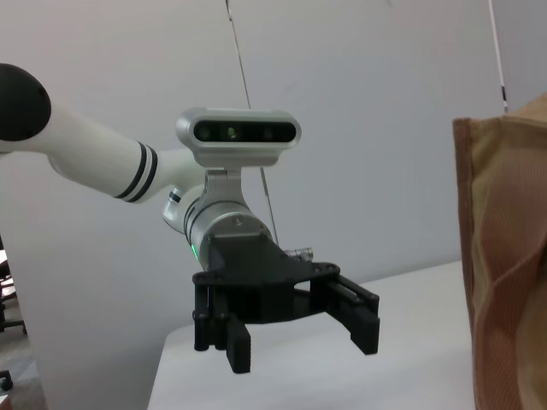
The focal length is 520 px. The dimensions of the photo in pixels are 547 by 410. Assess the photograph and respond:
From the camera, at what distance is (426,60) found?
2.675 feet

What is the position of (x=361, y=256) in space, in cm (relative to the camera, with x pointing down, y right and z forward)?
(8.1, 13.3, 83.2)

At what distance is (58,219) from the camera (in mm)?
758

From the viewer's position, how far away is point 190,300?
0.793 metres

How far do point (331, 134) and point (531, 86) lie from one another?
0.304 meters

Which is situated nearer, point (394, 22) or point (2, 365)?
point (394, 22)

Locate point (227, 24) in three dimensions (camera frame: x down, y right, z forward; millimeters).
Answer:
(-269, -76, 767)

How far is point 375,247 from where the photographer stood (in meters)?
0.833

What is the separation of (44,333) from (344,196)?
49.4cm

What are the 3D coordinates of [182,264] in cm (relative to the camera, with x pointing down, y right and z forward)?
(8.8, -14.7, 78.9)

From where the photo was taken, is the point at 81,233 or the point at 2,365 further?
the point at 2,365

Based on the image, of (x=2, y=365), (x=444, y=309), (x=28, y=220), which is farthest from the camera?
(x=2, y=365)

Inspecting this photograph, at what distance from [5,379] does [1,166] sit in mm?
2113

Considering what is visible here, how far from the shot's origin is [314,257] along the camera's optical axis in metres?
0.821

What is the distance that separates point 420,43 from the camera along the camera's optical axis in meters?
0.811

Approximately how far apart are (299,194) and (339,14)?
279 millimetres

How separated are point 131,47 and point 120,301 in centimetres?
37.5

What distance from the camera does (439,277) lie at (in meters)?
0.784

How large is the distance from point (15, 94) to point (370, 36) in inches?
22.04

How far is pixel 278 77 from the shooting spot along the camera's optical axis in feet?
2.575

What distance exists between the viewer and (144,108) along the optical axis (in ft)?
2.498

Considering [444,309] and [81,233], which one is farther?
[81,233]

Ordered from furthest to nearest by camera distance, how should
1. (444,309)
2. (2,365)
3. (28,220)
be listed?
(2,365), (28,220), (444,309)
